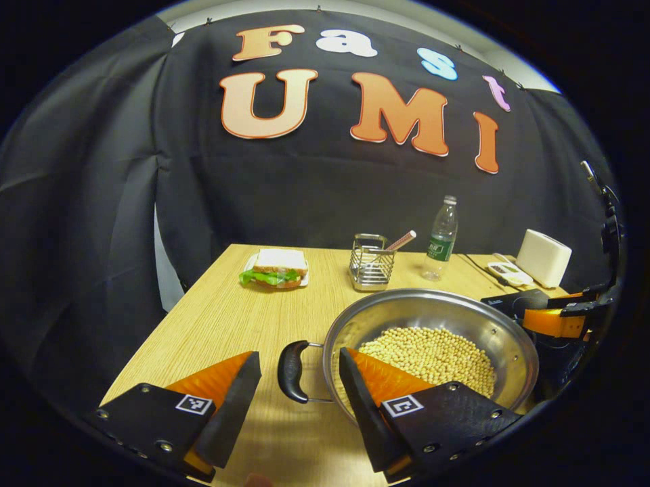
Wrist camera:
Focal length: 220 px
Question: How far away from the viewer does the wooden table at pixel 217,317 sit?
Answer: Roughly 11.1 inches

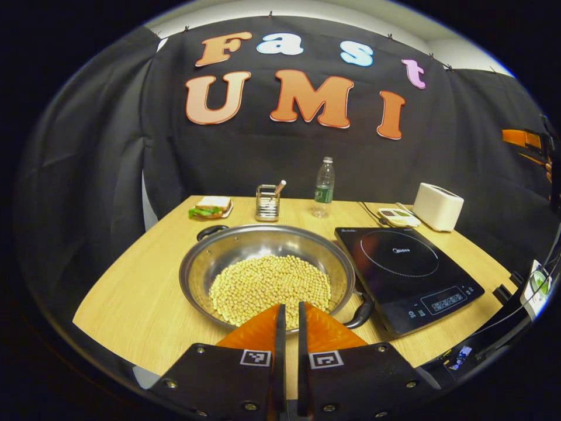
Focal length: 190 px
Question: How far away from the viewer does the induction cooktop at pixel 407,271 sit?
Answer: Roughly 11.3 inches

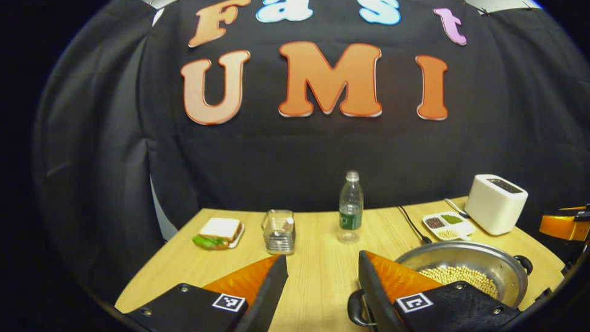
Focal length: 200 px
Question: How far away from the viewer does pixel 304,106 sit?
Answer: Roughly 25.9 inches

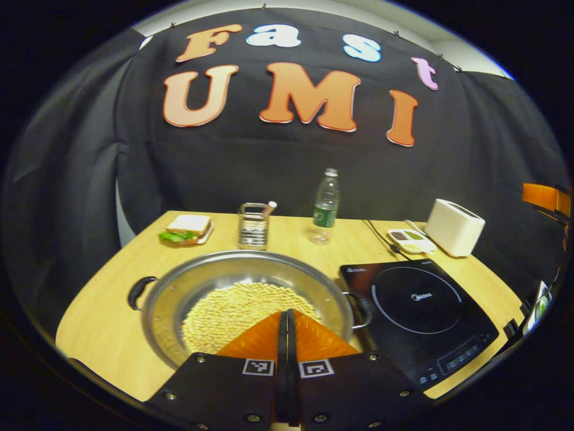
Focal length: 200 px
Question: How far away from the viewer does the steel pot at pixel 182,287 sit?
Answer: Roughly 9.2 inches

